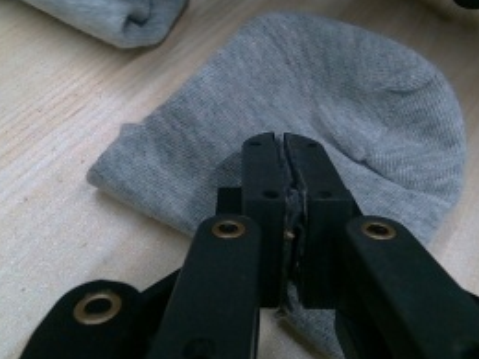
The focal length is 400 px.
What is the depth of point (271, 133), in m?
0.100
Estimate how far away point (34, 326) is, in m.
0.093
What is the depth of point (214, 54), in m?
0.127
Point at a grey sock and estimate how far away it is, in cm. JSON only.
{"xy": [308, 78], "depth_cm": 13.1}
